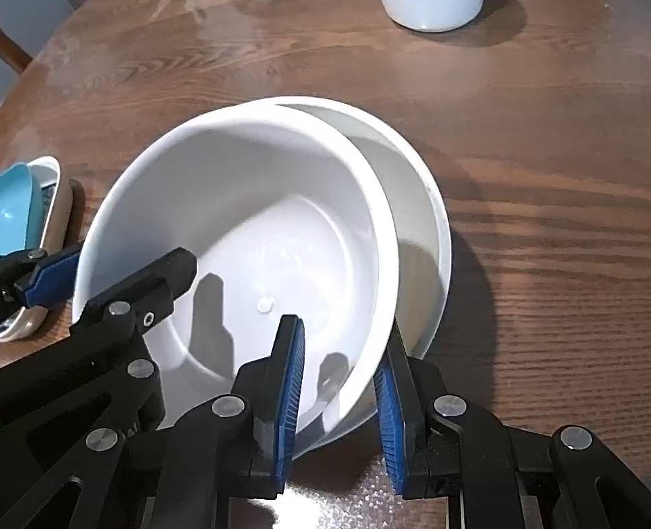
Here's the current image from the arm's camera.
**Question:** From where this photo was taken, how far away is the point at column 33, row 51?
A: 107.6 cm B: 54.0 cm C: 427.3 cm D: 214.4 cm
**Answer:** A

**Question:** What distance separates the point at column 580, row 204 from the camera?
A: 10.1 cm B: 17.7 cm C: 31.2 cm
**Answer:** B

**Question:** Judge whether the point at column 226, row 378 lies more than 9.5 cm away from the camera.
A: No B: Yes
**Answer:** B

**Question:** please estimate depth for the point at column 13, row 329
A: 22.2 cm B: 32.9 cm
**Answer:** A

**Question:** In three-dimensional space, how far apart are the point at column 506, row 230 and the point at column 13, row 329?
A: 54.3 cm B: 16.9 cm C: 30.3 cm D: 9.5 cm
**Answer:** C

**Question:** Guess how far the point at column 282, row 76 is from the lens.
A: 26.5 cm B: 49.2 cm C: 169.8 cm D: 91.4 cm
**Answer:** A

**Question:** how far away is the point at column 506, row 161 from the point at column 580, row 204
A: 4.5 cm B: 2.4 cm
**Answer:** A

